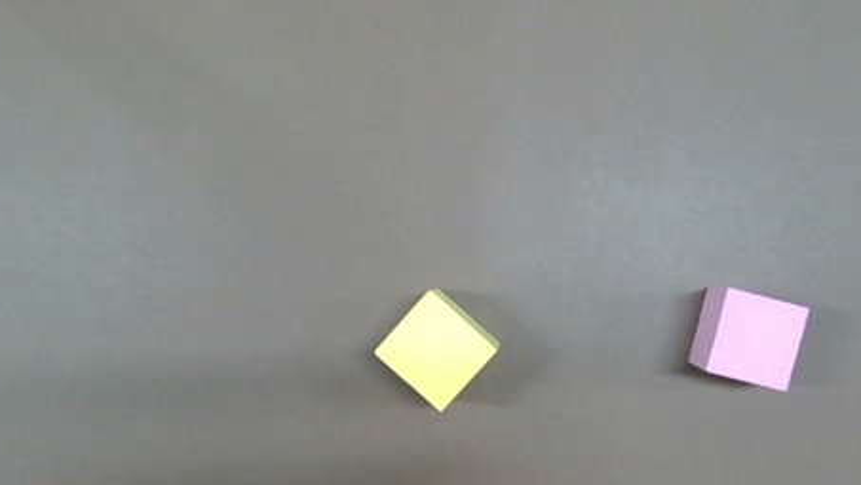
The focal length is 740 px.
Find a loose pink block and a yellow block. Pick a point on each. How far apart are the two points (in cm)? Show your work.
Loose pink block: at (747, 337), depth ≈ 50.7 cm
Yellow block: at (436, 350), depth ≈ 51.3 cm
Offset in the image plane ≈ 21.5 cm
Depth offset = 51.3 - 50.7 = 0.6 cm
Total distance = √(offset in the image plane² + depth offset²) = √(21.5² + 0.6²) = 21.5 cm
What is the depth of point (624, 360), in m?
0.57
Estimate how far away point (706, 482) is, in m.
0.58
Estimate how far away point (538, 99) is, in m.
0.56
